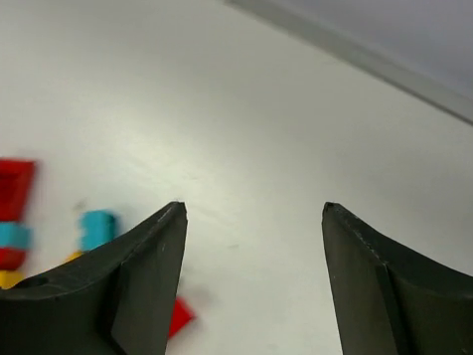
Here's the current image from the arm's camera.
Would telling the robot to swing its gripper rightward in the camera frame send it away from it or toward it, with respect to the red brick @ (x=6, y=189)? Away from it.
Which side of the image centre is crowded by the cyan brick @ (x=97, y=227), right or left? Left.
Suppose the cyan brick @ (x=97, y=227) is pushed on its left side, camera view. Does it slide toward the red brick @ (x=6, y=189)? No.
